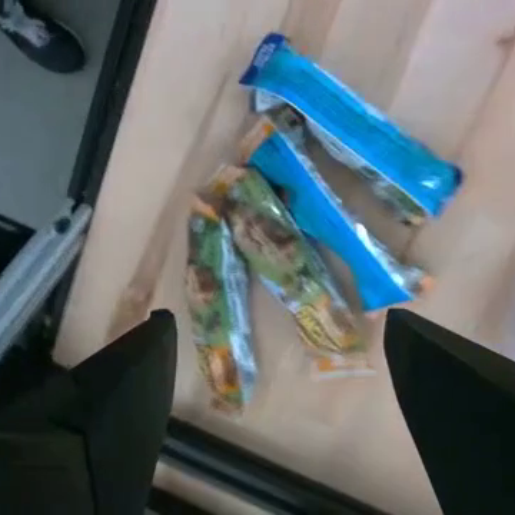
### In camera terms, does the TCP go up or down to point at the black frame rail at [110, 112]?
Nudge it up.

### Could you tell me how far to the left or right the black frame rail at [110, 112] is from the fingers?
Something like 0.092 meters left.

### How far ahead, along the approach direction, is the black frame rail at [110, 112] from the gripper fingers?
About 0.190 meters.

